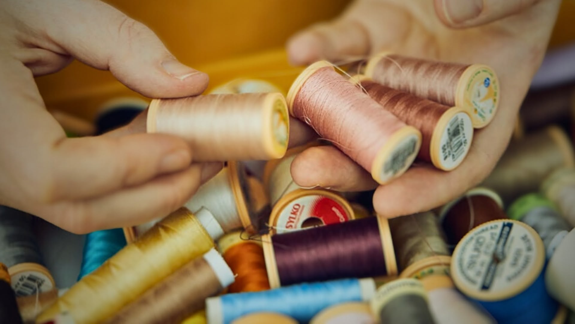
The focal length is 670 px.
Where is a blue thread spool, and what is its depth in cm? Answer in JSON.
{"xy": [505, 271], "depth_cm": 22.0}
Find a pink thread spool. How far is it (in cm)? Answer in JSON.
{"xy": [353, 121], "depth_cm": 23.3}
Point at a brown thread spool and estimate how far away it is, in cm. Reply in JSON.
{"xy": [225, 125], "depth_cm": 22.5}
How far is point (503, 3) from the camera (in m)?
0.240
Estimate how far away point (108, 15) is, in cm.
23.6
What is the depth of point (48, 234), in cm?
27.1
